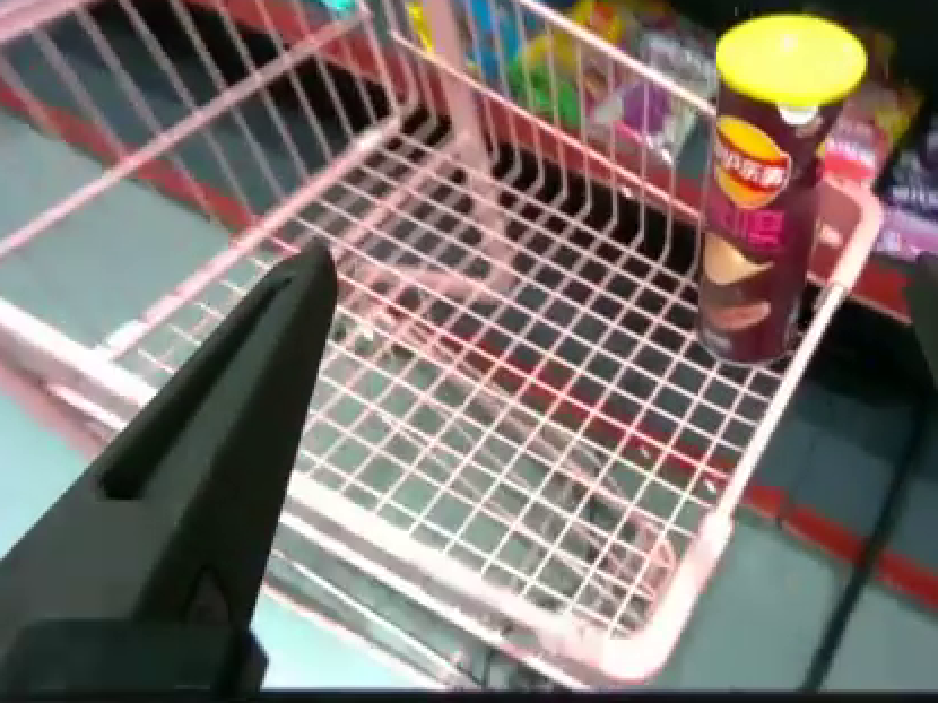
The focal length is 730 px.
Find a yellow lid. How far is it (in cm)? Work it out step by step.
Pixel: (789, 57)
Opposite edges: (717, 59), (866, 59)
Size in the image = 866 - 717 = 149 px
True size ≈ 6.7 cm
Distance = focal length · true size / size in the image = 730 · 6.7 / 149 = 32.8 cm
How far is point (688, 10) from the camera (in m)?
0.89
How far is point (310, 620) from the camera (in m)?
0.86
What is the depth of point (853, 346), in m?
1.03
